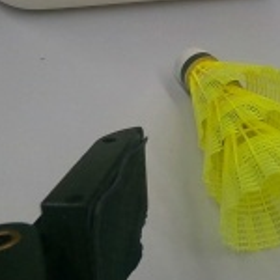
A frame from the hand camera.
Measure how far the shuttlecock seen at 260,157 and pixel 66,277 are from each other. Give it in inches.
4.8 inches
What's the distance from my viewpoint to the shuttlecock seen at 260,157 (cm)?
17.5 centimetres
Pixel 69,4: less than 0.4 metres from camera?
yes
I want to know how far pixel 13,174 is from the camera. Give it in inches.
8.7 inches
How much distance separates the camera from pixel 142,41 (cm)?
29.9 centimetres
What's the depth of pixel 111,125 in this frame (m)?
0.246 metres
